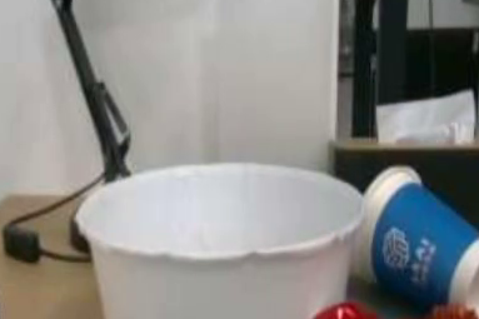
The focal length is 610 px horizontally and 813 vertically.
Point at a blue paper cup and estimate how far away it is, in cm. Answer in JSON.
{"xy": [419, 249], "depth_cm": 51.7}
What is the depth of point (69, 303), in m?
0.601
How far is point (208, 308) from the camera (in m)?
0.397
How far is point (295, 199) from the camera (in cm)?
55.8
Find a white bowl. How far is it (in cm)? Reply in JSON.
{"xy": [219, 259], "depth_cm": 38.3}
